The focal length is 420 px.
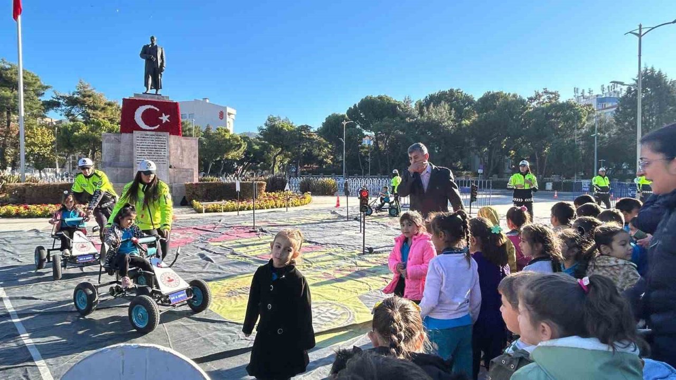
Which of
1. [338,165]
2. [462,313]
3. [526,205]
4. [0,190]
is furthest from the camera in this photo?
[338,165]

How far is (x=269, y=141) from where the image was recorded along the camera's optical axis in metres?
46.5

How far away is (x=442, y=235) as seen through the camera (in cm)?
291

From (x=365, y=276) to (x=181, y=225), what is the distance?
7185 mm

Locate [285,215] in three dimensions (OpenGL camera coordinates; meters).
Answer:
(-1.80, -0.89, -14.64)

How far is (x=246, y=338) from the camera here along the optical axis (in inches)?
156

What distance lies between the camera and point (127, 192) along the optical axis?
203 inches

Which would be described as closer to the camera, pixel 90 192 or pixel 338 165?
pixel 90 192

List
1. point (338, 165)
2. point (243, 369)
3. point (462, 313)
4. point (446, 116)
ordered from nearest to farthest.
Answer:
point (462, 313) → point (243, 369) → point (446, 116) → point (338, 165)

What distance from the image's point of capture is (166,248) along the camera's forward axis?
5305 mm

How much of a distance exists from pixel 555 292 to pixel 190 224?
11.7 meters

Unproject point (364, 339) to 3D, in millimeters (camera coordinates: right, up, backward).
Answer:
(248, -1416, -4016)

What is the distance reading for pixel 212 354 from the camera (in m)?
3.61

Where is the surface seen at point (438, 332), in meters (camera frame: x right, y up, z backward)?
(0.66, -0.94, -2.81)

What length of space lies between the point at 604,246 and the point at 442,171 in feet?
6.82

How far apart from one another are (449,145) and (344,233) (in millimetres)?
31963

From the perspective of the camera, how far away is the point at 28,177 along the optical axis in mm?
20734

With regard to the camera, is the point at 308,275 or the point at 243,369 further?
the point at 308,275

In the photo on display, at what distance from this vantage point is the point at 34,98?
117ft

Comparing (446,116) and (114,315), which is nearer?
(114,315)

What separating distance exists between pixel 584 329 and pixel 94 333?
14.1 ft

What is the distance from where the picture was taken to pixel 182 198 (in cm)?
1783

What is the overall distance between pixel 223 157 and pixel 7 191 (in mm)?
27867
